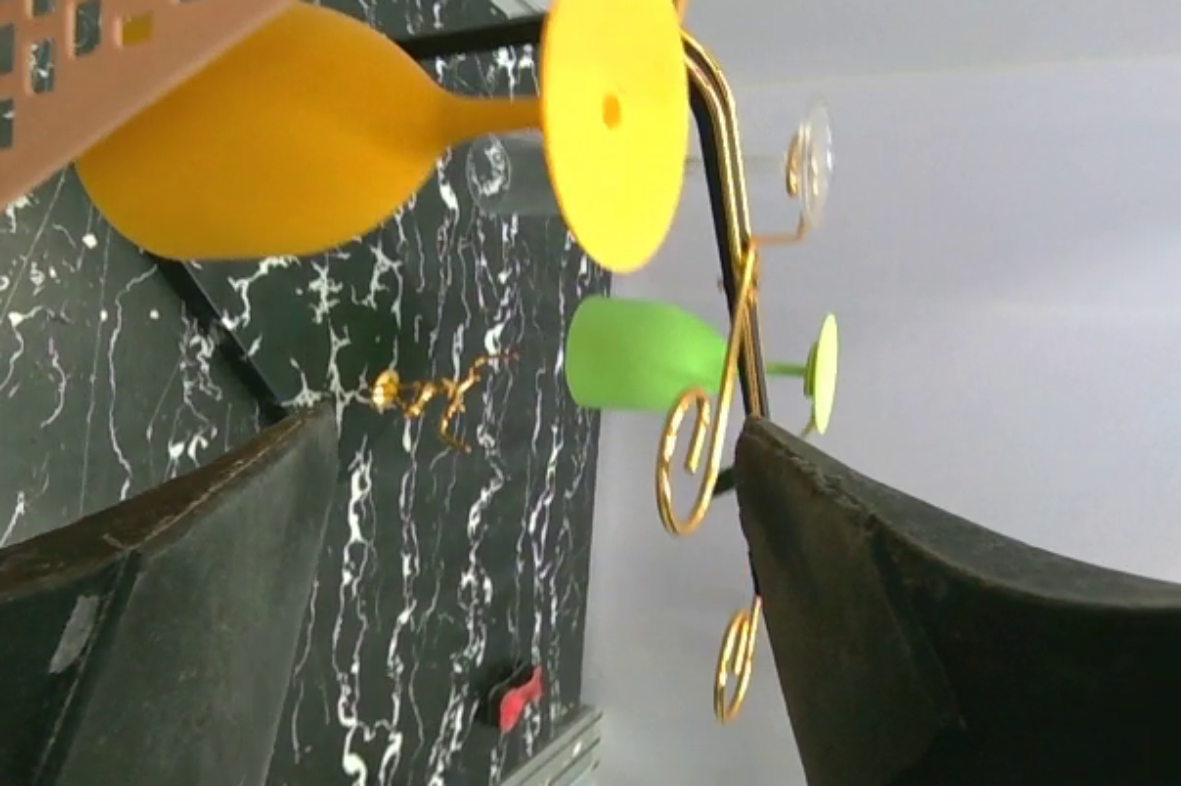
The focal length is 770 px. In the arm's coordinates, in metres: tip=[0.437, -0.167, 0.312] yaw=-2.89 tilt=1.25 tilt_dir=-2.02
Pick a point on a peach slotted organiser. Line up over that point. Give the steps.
Peach slotted organiser: pixel (22, 96)
Spot straight below the gripper: left of the image
Error right in the image ≈ -0.014 m, ignoring height (the point only appears right of the landing spot because of the viewpoint)
Error up in the image ≈ 0.078 m
Image right, in the arm's axes = (cos(yaw), sin(yaw)) = (cos(-2.89), sin(-2.89)) = (-0.969, -0.249)
Image up, in the arm's axes = (-sin(yaw), cos(yaw)) = (0.249, -0.969)
Move = error right × image right + error up × image up = -0.014 × (-0.969, -0.249) + 0.078 × (0.249, -0.969) = (0.033, -0.072) m
New position = tip + move = (0.437, -0.167) + (0.033, -0.072) = (0.470, -0.239) m
Distance to move = √(0.033² + (-0.072)²) = 0.079 m
Already lined up (within 0.02 m)? 0.079 ≥ 0.02, so no
